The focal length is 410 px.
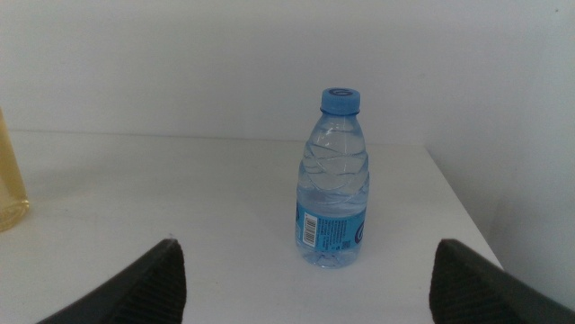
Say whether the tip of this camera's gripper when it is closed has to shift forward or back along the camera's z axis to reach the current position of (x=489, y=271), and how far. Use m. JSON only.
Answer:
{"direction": "back", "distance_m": 0.024}

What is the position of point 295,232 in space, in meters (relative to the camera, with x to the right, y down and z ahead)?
(0.014, 0.072, 0.429)

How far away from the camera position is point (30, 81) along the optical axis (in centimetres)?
60.9

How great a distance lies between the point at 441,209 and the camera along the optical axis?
48.2 centimetres

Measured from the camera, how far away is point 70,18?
1.849 ft

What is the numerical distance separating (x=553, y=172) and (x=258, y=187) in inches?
14.85

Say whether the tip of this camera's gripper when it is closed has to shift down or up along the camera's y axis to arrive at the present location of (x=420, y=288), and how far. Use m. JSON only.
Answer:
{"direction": "down", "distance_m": 0.078}

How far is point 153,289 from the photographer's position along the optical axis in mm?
95

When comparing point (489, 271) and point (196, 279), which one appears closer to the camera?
point (489, 271)

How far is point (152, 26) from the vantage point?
565 mm

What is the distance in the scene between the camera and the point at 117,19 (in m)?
0.562

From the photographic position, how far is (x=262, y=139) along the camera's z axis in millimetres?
641

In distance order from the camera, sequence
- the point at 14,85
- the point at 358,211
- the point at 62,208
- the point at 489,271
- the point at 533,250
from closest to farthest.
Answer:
the point at 489,271, the point at 358,211, the point at 62,208, the point at 533,250, the point at 14,85

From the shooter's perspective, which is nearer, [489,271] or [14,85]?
[489,271]

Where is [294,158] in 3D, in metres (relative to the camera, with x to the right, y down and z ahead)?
(0.018, -0.008, 0.592)

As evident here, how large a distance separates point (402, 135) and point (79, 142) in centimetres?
49.4

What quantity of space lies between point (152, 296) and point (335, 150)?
0.860 feet

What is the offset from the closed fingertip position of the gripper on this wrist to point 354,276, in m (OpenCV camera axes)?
(0.059, 0.070, 0.252)

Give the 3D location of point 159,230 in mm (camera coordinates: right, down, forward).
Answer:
(-128, 69, 425)

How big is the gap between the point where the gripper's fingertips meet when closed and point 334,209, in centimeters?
23.7

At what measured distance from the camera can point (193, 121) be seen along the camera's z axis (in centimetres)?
63.0

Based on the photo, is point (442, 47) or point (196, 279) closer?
point (196, 279)

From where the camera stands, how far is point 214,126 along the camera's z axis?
63.3 centimetres

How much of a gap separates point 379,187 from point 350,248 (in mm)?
169

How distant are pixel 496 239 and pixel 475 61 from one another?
29.3 cm

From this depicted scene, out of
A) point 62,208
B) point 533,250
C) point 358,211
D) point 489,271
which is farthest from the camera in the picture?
point 533,250

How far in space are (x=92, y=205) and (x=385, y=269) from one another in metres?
0.328
